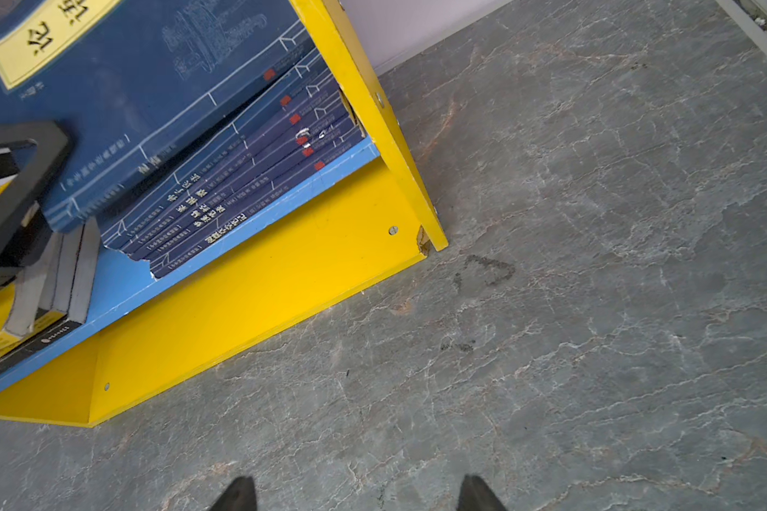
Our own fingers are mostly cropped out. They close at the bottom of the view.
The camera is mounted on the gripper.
end effector lateral offset to the pale-yellow label - left: 6.4 inches
TCP correction for the navy book near (132, 55) - left: 4.8 inches, then up: 4.1 inches
vertical aim offset for the pale-yellow label, gripper frame - up: 5.0 inches
the pale-yellow label ahead of fingertips along the gripper's pointing direction - 7.2 inches
fingertip plane to the navy book near (132, 55) - 6.7 inches
